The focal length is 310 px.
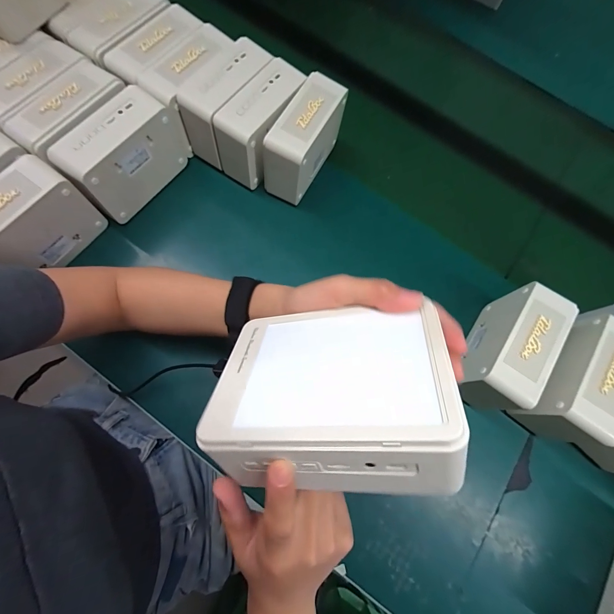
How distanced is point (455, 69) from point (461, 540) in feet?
2.590

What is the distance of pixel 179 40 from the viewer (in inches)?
15.82

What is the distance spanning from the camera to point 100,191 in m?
0.372

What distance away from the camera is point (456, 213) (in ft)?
1.945

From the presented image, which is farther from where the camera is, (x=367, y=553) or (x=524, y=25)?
(x=524, y=25)

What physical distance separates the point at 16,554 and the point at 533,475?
505 mm

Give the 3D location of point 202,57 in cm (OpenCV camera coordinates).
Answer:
(-13.5, -32.2, 40.2)

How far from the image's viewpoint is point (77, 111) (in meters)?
0.363

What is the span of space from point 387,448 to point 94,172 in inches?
16.10

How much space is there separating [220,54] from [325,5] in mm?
434

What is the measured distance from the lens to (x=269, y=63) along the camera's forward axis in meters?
0.405

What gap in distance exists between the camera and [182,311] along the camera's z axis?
314 millimetres

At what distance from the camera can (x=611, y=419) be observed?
1.028ft

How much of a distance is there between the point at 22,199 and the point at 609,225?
0.846m

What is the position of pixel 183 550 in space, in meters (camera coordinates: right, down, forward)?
(-0.158, 0.311, 0.397)

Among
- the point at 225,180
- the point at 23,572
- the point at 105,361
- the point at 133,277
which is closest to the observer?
the point at 23,572

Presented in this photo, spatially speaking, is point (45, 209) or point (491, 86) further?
point (491, 86)

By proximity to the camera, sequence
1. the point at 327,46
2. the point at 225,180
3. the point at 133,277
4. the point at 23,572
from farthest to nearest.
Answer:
the point at 327,46 → the point at 225,180 → the point at 133,277 → the point at 23,572

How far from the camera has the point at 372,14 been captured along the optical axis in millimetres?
638

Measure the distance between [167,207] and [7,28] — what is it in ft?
0.821

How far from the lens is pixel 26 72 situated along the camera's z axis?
14.40 inches

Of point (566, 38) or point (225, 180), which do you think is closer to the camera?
point (225, 180)

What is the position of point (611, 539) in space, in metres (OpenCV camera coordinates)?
(0.373, 0.285, 0.382)
